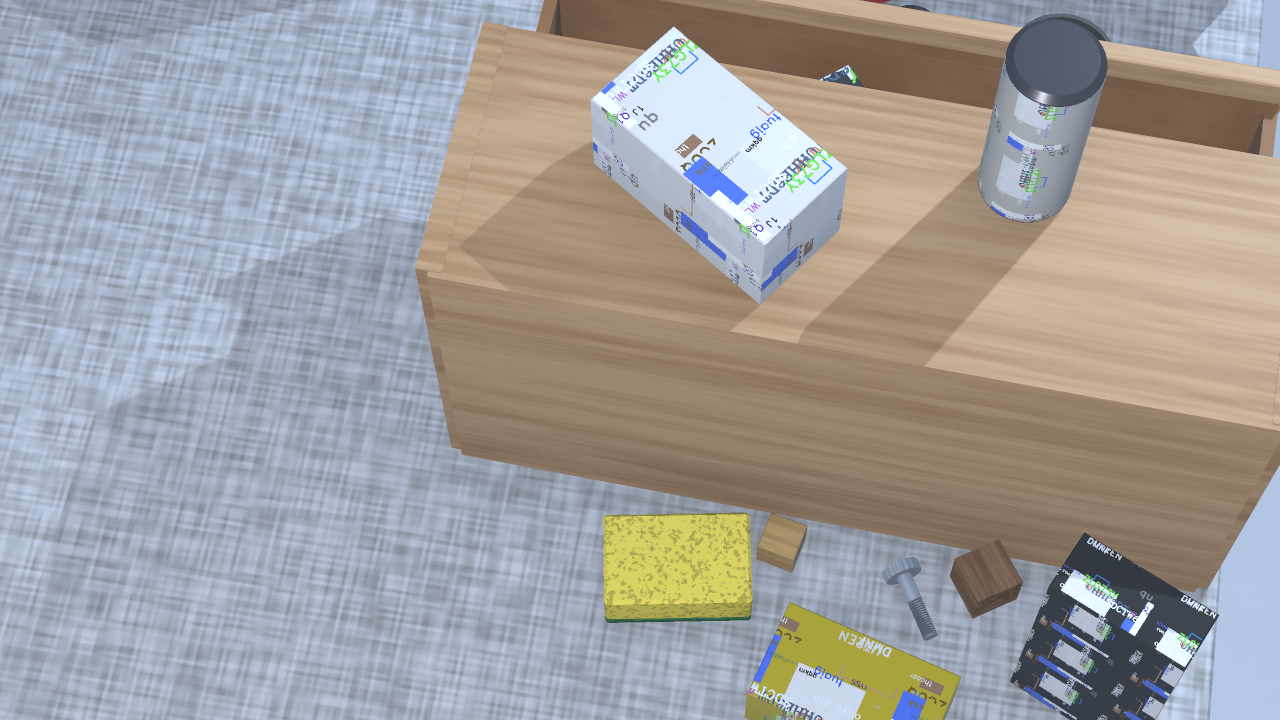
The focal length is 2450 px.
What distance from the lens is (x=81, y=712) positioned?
152.8 centimetres

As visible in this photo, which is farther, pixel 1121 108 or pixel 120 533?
pixel 120 533

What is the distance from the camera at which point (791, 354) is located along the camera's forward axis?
1.363 meters

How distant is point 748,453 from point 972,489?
5.42 inches

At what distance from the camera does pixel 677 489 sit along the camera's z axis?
1577mm

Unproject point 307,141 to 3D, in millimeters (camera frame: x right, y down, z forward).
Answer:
(-231, -152, 1702)

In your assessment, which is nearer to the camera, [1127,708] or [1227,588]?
[1127,708]

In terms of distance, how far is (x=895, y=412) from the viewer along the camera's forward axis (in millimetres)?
1404

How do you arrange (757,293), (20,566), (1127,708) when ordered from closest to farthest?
1. (757,293)
2. (1127,708)
3. (20,566)

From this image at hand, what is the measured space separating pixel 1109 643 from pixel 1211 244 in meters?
0.232

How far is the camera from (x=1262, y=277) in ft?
4.473

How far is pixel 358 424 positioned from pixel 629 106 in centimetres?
37.7

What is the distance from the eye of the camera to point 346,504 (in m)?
1.586

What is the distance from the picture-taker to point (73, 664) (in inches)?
60.70

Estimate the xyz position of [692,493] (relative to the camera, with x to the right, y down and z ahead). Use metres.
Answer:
(0.034, 0.086, 1.578)

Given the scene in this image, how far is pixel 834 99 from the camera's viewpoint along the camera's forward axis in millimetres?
1415

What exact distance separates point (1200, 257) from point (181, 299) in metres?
0.683
